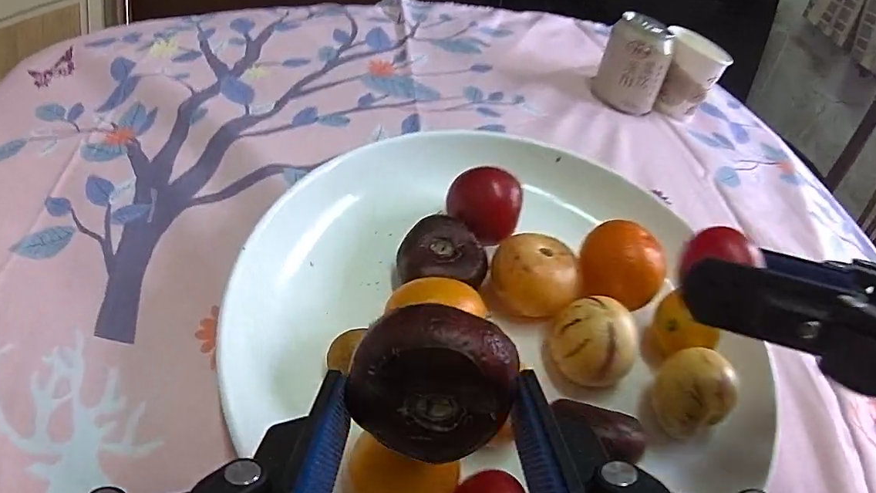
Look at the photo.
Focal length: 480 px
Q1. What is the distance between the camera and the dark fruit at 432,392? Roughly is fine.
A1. The camera is separated from the dark fruit at 432,392 by 4 inches.

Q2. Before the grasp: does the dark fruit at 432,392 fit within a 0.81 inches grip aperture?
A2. no

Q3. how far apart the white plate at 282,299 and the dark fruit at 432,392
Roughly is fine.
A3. Going straight from the white plate at 282,299 to the dark fruit at 432,392 covers 4 inches.

